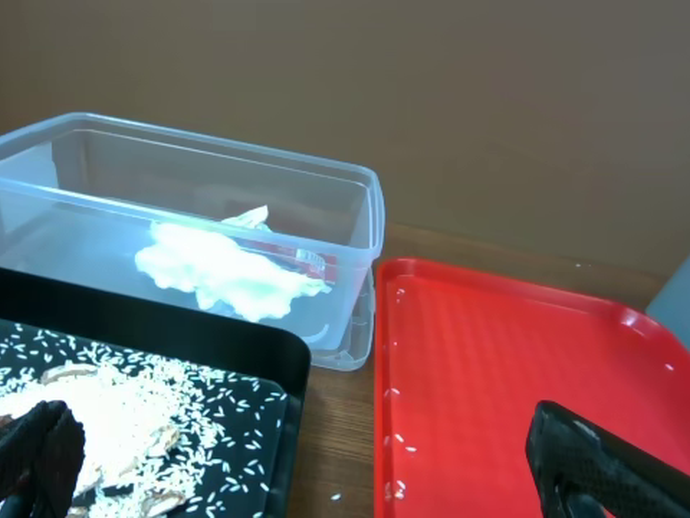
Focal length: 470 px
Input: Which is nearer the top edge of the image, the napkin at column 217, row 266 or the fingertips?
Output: The napkin at column 217, row 266
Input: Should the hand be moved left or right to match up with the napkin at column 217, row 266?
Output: Left
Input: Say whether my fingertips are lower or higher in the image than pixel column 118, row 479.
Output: Higher
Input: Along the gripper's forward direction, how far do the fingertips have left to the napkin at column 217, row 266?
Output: 22.6 cm
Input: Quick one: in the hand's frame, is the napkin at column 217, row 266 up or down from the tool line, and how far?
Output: Down 7.8 cm
